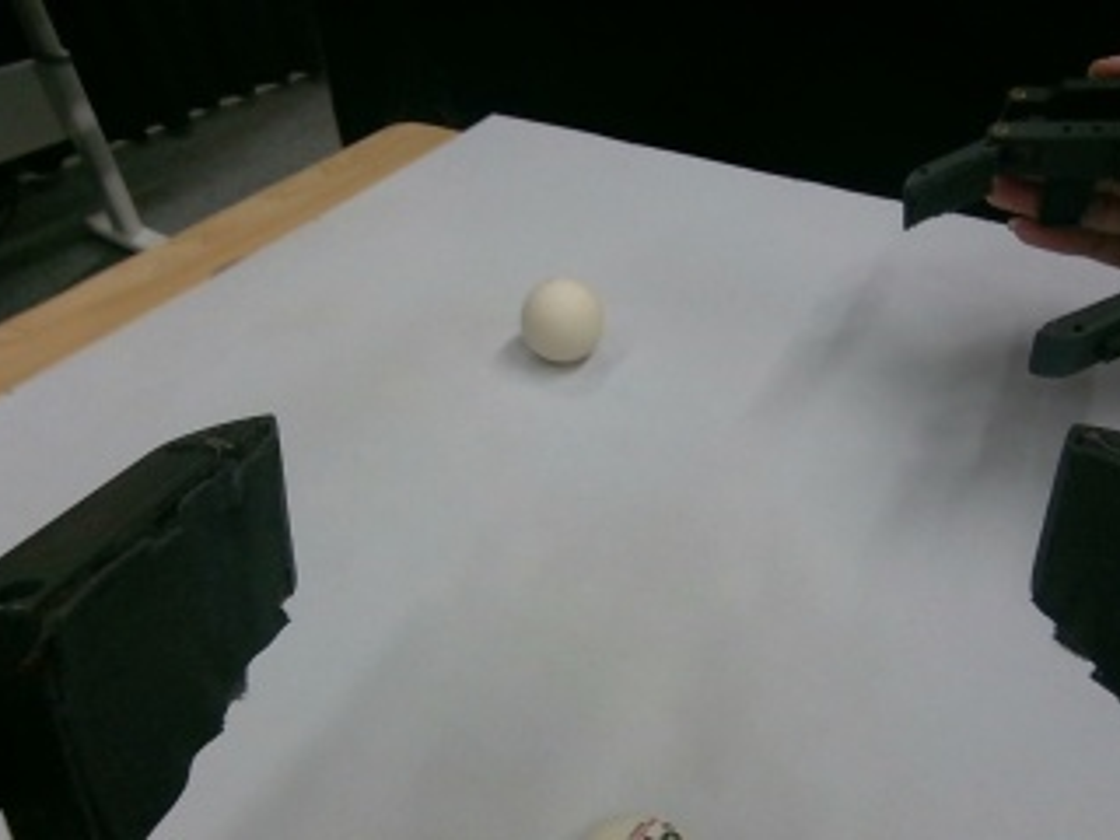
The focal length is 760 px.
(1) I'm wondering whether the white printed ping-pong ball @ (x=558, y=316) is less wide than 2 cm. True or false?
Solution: false
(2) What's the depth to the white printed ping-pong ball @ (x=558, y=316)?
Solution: about 35.1 cm
